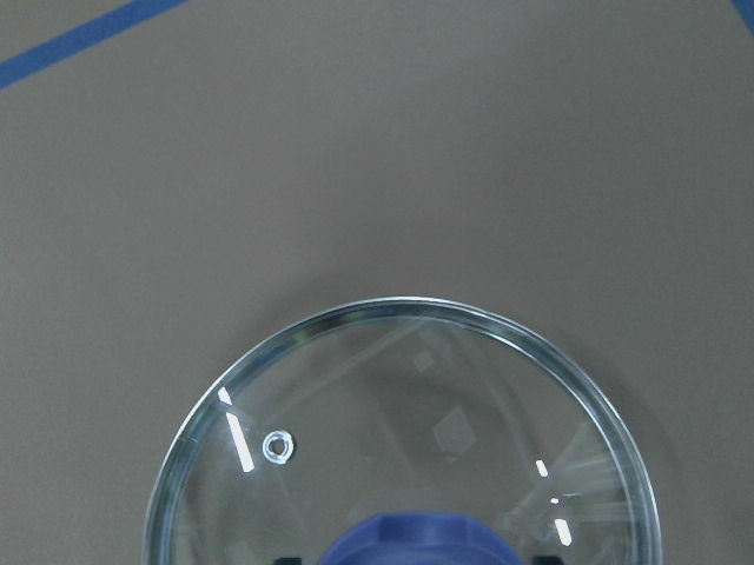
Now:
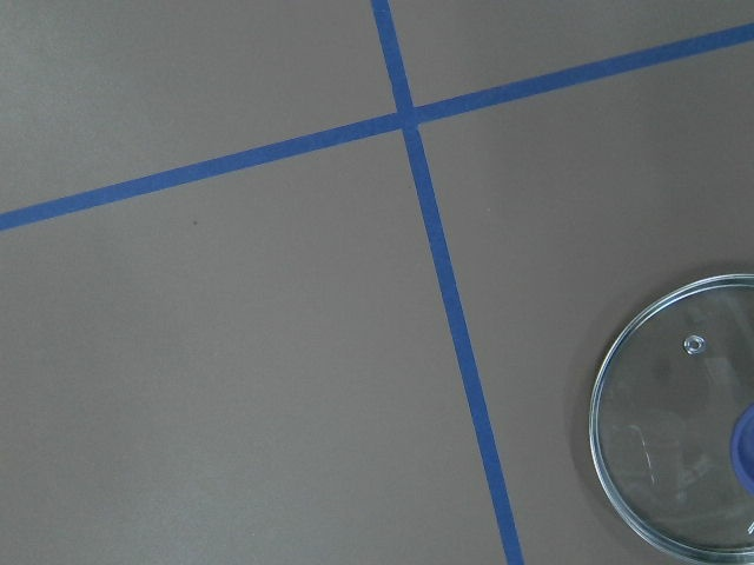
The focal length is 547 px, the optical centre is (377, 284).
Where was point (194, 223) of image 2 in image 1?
out of view
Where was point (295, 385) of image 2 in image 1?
out of view
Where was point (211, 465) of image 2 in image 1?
out of view
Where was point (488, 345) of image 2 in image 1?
out of view
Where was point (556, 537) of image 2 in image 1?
out of view
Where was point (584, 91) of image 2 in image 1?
[16, 89]
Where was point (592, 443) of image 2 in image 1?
out of view
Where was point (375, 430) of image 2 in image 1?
out of view
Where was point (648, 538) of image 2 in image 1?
out of view
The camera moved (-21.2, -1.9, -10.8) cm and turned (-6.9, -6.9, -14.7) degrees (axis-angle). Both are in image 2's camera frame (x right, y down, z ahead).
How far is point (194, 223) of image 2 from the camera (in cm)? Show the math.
Same point in image 1: out of view, so can't triangulate
Estimated depth ~ 33.4 cm
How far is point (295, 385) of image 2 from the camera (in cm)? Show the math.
Same point in image 1: out of view, so can't triangulate
Estimated depth ~ 33.6 cm
